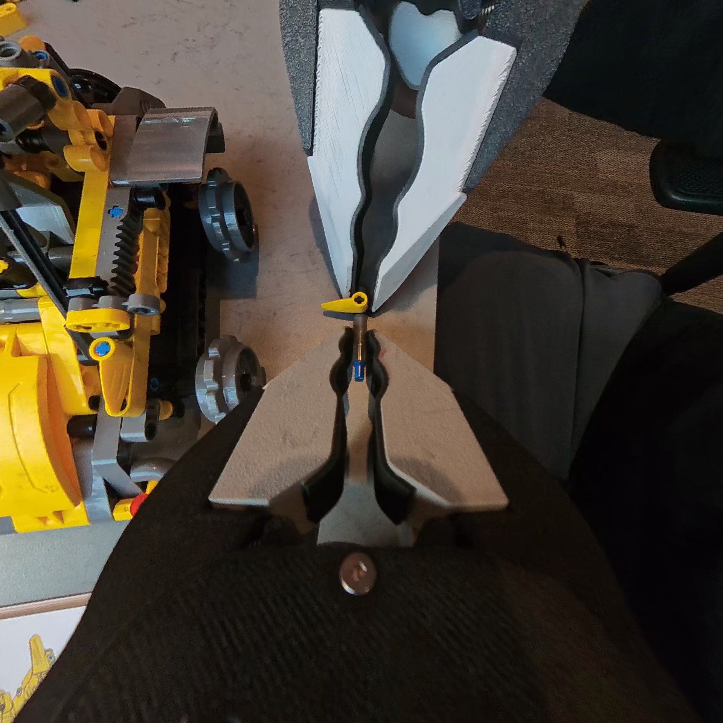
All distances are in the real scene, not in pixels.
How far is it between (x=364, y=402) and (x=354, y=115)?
0.12 metres

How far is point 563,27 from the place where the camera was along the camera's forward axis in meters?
0.09

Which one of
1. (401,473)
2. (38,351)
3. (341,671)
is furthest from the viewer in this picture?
(38,351)

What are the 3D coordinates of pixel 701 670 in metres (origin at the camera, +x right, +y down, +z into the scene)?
(0.155, 0.141, 0.138)

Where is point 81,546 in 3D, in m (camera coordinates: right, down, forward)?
(-0.117, 0.077, 0.127)

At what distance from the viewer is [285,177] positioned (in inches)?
6.89

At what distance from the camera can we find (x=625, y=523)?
17.7 centimetres

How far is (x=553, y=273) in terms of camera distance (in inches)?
10.63

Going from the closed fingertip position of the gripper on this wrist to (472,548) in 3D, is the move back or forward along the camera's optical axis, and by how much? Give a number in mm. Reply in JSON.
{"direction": "back", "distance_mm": 95}

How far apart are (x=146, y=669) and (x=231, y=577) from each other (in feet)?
0.04

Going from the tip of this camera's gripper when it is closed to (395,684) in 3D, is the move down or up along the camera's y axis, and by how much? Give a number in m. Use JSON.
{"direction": "down", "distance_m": 0.057}

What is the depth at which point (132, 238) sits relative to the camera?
4.18 inches

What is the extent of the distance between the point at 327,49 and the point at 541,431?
0.26 m

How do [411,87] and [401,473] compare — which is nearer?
[401,473]

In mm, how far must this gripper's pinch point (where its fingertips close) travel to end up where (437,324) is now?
128

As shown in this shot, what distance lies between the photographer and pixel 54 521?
0.10m

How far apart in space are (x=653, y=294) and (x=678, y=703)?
1.004 feet

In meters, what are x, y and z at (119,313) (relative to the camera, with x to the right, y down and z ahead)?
(-0.068, -0.014, 0.086)

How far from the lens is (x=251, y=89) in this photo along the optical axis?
18.9 centimetres

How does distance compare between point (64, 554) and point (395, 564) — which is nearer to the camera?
point (395, 564)

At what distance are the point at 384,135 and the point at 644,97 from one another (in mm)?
175

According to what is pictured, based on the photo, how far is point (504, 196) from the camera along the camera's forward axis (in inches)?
39.19

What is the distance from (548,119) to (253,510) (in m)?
1.51

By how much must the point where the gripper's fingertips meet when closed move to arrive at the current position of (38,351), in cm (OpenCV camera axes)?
(-10.2, 1.2, -5.6)

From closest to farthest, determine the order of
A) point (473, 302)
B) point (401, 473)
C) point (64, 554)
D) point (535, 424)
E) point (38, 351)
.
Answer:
point (401, 473) → point (38, 351) → point (64, 554) → point (535, 424) → point (473, 302)

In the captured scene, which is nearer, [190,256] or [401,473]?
[401,473]

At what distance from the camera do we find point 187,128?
10.7 centimetres
